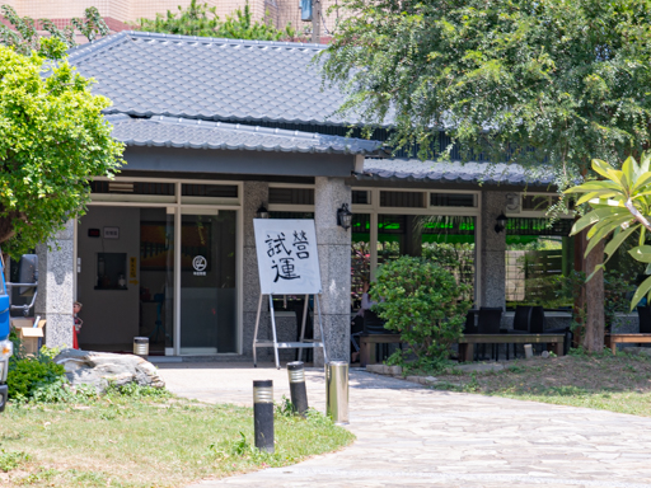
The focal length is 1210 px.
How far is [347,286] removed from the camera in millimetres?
19293

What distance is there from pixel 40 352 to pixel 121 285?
537 cm

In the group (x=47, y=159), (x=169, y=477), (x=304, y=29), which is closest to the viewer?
(x=169, y=477)

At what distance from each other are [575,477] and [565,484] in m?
0.41

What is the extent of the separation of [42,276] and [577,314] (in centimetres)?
857

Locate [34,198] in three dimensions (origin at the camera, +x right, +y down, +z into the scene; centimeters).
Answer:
(-338, -53, 1399)

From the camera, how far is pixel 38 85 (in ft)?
44.6

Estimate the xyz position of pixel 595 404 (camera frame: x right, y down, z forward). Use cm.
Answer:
(347, 207, 1571)

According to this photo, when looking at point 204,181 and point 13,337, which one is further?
point 204,181

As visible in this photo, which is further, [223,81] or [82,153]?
[223,81]

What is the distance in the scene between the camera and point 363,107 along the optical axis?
20450 millimetres

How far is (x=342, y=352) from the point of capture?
752 inches

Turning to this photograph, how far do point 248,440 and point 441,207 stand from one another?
1179 centimetres

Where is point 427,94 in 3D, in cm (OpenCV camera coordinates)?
(142, -207, 1688)

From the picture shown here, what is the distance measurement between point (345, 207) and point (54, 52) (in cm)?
600

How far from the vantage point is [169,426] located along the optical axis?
12180 mm

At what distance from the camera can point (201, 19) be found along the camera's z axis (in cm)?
3306

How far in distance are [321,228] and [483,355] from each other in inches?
153

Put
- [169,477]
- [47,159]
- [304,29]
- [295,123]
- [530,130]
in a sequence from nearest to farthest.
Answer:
1. [169,477]
2. [47,159]
3. [530,130]
4. [295,123]
5. [304,29]

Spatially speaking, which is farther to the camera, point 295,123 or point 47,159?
point 295,123

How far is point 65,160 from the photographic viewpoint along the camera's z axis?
1372cm

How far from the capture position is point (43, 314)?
17.5 metres

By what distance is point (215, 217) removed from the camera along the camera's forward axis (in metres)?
21.0
